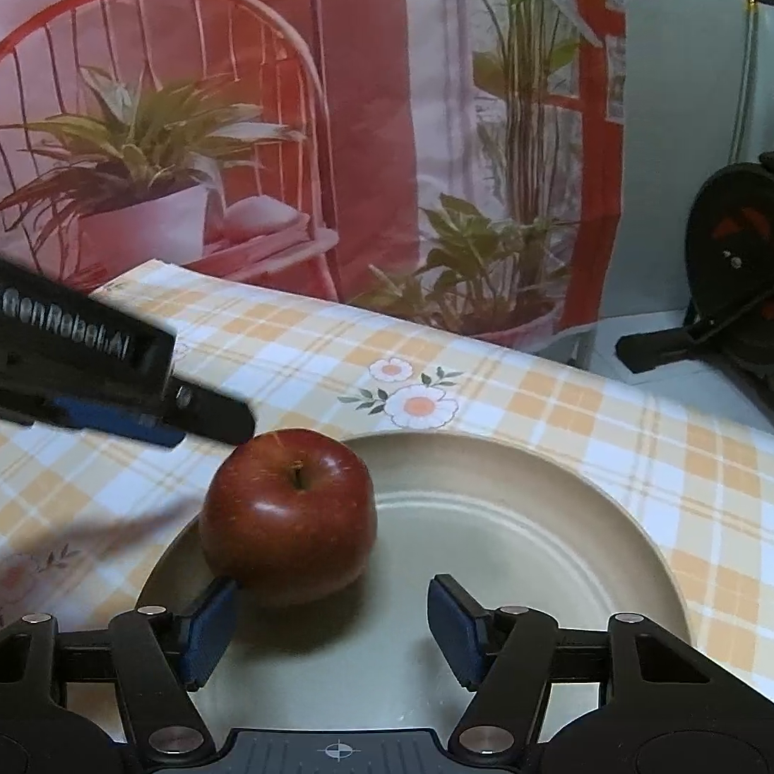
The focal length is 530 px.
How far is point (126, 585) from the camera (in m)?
0.219
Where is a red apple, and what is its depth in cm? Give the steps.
Position in the image: (290, 516)
Edges: (199, 534), (375, 502)
Size in the image = √((375 - 199)² + (534 - 502)²) = 179 px
Real size ≈ 5.1 cm
Depth = focal length × real size / size in the image = 530 × 5.1 / 179 = 15.1 cm
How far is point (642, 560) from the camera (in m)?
0.173
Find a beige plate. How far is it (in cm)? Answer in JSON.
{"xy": [569, 534], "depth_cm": 19.9}
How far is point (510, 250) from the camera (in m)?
0.693
